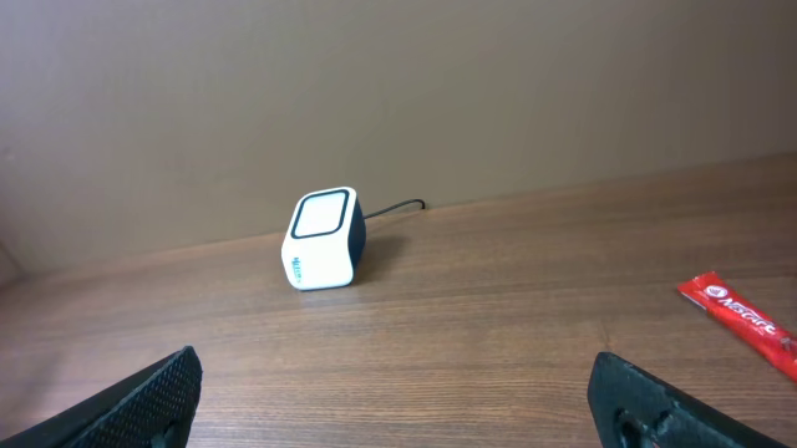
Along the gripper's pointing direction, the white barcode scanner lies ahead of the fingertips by 36 centimeters.
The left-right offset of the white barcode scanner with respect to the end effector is 9 centimeters left.
